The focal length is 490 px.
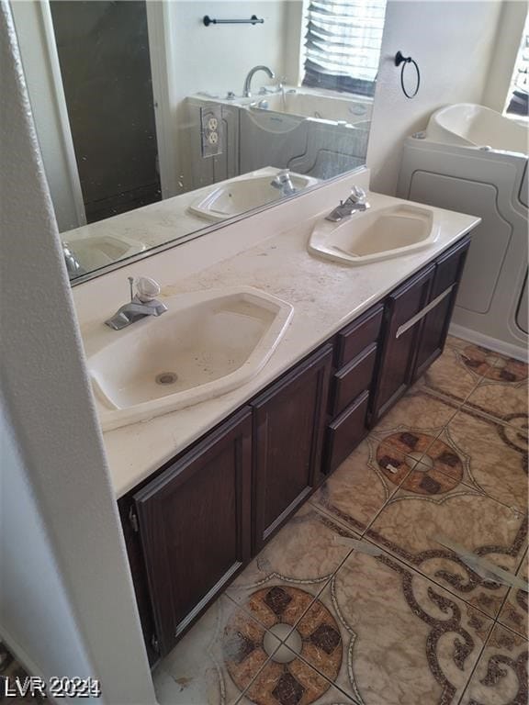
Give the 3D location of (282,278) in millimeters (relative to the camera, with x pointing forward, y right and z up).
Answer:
(1568, 57, 235)

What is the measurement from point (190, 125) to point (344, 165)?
0.94 m

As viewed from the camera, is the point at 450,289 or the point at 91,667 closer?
the point at 91,667

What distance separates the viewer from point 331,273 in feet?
5.31

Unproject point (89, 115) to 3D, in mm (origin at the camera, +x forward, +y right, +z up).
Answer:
(1191, -422, 573)

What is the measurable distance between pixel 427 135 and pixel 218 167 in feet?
4.84

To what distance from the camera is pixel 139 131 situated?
1322mm

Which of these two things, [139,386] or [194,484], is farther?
[139,386]

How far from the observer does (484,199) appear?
2406mm

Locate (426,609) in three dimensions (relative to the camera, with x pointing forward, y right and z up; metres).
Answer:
(1.47, 0.48, -0.77)

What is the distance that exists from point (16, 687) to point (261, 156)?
1761 millimetres

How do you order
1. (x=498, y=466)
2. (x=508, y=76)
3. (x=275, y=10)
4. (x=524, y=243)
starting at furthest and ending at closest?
1. (x=508, y=76)
2. (x=524, y=243)
3. (x=498, y=466)
4. (x=275, y=10)

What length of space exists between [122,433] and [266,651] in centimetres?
82

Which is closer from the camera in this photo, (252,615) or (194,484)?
(194,484)

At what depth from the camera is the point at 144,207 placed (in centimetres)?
139

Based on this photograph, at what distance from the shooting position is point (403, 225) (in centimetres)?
210

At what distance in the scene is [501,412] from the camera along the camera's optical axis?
2.27 meters

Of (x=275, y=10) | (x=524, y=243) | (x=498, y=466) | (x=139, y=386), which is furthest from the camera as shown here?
(x=524, y=243)

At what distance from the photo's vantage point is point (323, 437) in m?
1.60

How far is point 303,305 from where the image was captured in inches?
56.4

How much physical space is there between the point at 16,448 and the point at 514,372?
249cm

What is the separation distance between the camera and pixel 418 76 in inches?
93.4

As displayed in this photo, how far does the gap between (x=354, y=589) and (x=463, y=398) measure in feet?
3.86
